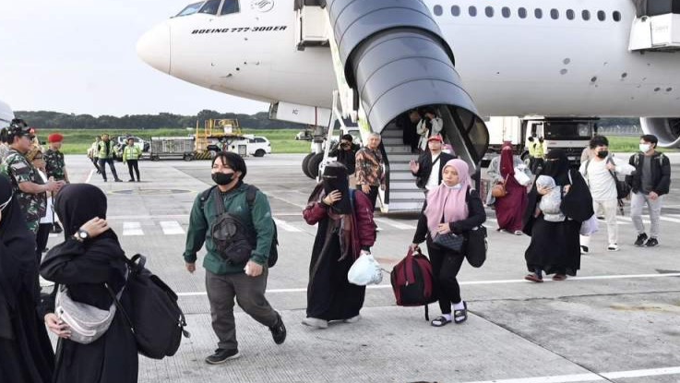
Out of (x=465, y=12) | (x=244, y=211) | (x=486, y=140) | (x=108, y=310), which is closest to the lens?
(x=108, y=310)

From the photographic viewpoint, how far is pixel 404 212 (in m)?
16.5

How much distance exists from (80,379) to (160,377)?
2.27 meters

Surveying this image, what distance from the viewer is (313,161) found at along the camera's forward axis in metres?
23.4

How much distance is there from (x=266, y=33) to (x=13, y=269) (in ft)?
53.7

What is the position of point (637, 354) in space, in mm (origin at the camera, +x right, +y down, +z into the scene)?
(2386, 1316, 6638)

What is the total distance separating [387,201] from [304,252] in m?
4.94

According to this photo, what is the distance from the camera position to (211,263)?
20.8ft

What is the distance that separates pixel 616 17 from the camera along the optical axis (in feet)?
69.7

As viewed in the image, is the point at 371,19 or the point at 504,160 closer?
the point at 504,160

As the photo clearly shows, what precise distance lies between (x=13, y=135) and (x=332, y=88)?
12.0 meters

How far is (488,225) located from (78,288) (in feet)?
41.0

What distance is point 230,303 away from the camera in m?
6.30

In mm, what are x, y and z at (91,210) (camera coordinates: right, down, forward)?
(-1160, 90, 3751)

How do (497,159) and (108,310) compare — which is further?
(497,159)

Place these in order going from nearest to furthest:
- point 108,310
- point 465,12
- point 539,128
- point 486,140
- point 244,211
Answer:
point 108,310, point 244,211, point 486,140, point 465,12, point 539,128

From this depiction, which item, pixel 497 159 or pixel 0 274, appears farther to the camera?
pixel 497 159

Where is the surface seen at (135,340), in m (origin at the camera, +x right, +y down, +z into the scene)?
(-0.98, 0.71, 3.82)

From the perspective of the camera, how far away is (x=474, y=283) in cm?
963

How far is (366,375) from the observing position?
6.05m

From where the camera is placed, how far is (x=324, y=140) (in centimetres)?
2310

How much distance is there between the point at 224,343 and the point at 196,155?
4552 cm

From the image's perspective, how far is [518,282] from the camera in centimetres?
975
